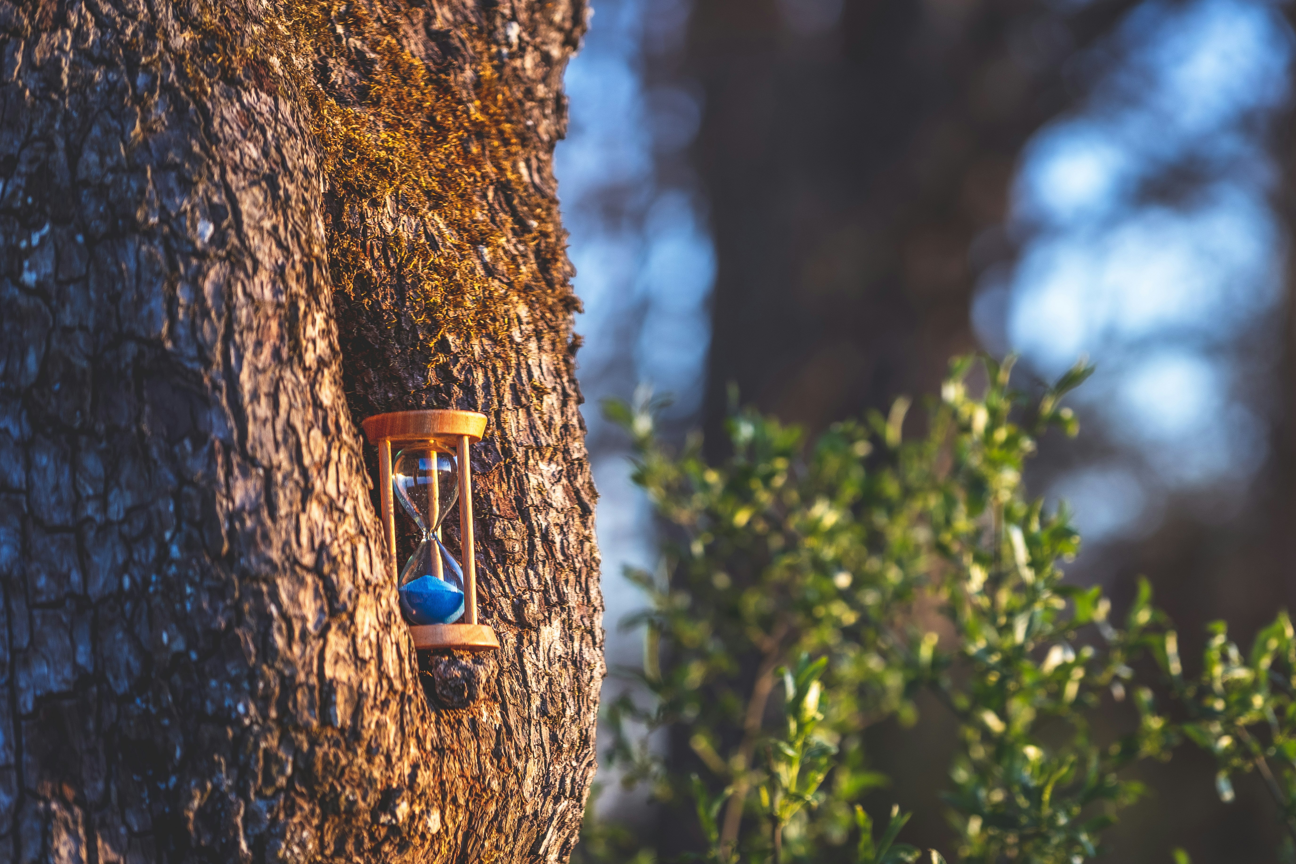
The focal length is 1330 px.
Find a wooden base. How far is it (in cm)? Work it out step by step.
Location: (454, 638)
Endpoints: (410, 634), (498, 640)
Span in the image = sqrt((498 - 410)^2 + (640 - 634)^2) = 88 px
Physical span ≈ 3.2 cm
Distance = focal length * physical span / span in the image = 1330 * 3.2 / 88 = 48.4 cm
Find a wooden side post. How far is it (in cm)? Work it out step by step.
Location: (467, 531)
Endpoints: (463, 436), (471, 623)
Span in the image = sqrt((471 - 463)^2 + (623 - 436)^2) = 187 px
Physical span ≈ 7.1 cm
Distance = focal length * physical span / span in the image = 1330 * 7.1 / 187 = 50.5 cm
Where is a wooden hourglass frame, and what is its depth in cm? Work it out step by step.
Location: (456, 446)
Endpoints: (417, 412), (461, 648)
Span in the image = sqrt((461 - 417)^2 + (648 - 412)^2) = 240 px
Physical span ≈ 9.0 cm
Distance = focal length * physical span / span in the image = 1330 * 9.0 / 240 = 49.9 cm
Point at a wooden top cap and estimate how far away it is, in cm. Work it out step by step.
Location: (424, 425)
Endpoints: (364, 427), (485, 422)
Span in the image = sqrt((485 - 364)^2 + (427 - 422)^2) = 121 px
Physical span ≈ 4.5 cm
Distance = focal length * physical span / span in the image = 1330 * 4.5 / 121 = 49.5 cm
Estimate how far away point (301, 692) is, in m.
0.433
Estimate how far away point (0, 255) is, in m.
0.446
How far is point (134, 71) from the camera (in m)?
0.454
